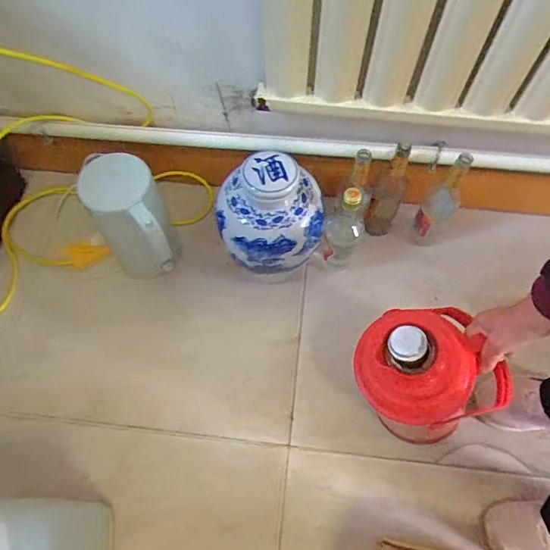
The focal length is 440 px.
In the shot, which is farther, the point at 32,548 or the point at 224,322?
the point at 224,322

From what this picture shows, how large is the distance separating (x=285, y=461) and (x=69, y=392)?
46.1 cm

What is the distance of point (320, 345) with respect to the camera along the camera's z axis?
0.915 metres

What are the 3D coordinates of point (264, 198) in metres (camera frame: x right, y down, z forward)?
(-0.019, -0.134, 0.772)

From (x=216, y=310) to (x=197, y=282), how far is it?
0.073 metres

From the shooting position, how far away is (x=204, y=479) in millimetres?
799

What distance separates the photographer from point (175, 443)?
0.826 metres

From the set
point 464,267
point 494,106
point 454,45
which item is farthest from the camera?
point 464,267

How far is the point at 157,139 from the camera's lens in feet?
3.016

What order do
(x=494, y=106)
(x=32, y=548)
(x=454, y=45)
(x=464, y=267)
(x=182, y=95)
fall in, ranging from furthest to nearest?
(x=464, y=267)
(x=182, y=95)
(x=494, y=106)
(x=454, y=45)
(x=32, y=548)

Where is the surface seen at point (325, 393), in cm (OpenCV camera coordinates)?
(9.9, 23.3, 87.0)

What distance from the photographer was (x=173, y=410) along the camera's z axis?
0.850 metres

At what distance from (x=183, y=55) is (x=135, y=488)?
75.1cm

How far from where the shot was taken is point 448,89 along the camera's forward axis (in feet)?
2.390

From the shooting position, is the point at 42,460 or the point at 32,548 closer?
the point at 32,548

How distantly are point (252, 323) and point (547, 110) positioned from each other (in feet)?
2.131

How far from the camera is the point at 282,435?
83.3cm

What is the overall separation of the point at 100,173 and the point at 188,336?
349 millimetres

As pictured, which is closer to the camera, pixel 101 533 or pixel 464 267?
pixel 101 533

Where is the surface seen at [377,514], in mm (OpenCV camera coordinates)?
(180, 420, 775)

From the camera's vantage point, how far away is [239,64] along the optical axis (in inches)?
31.37

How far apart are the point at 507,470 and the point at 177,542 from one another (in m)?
0.595

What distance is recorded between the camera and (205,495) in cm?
78.9
